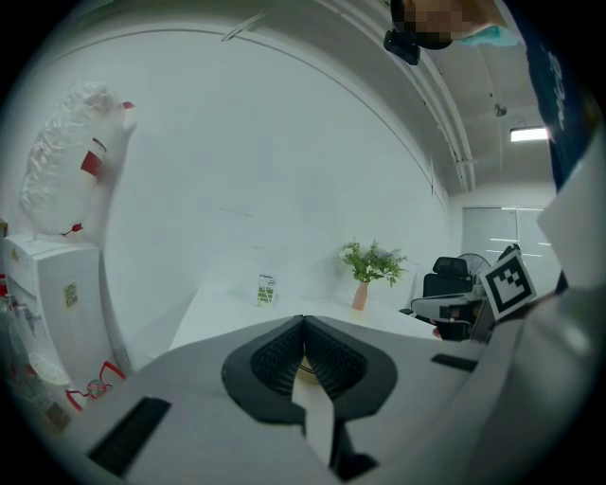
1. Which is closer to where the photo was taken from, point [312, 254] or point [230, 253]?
point [230, 253]
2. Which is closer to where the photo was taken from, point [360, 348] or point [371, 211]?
point [360, 348]
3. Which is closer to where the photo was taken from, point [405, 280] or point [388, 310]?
point [388, 310]
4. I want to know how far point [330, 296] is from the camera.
28.1in
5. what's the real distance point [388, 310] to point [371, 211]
22.7in
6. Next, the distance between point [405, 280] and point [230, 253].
55.7in
